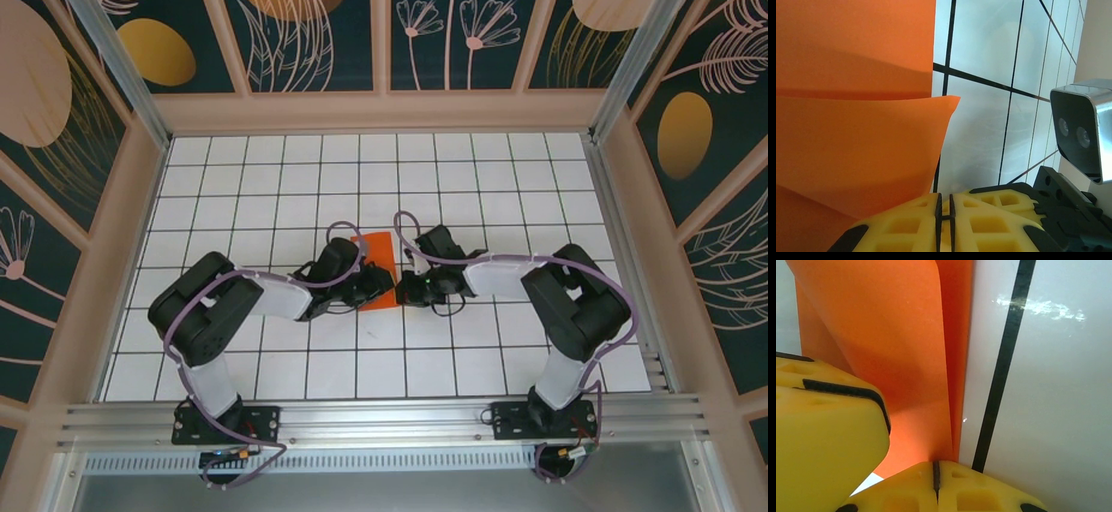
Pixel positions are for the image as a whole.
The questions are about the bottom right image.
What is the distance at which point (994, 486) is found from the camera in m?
0.072

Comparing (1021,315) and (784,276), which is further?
(784,276)

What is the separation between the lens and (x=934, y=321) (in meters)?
0.074

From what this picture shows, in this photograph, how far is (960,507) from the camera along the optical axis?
71 mm

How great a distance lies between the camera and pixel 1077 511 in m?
0.071

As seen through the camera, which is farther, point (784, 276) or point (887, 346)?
point (784, 276)

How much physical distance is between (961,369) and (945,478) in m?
0.032

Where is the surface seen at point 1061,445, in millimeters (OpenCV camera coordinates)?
(30, 15, 69)

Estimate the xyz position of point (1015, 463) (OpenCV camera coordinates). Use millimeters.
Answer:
(21, 23, 78)

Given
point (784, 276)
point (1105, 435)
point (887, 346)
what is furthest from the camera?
point (784, 276)

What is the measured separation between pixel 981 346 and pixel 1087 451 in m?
0.038

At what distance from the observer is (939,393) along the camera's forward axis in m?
0.083

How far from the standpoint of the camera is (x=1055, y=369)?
0.215ft

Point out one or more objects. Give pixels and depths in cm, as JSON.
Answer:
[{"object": "bulky yellow block", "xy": [794, 431], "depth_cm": 4.9}, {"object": "paper", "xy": [886, 318], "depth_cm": 8.0}]

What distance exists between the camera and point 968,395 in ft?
0.266

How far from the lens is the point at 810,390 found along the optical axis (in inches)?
2.60

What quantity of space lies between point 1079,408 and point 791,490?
0.216 feet

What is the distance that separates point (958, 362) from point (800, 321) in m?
0.087
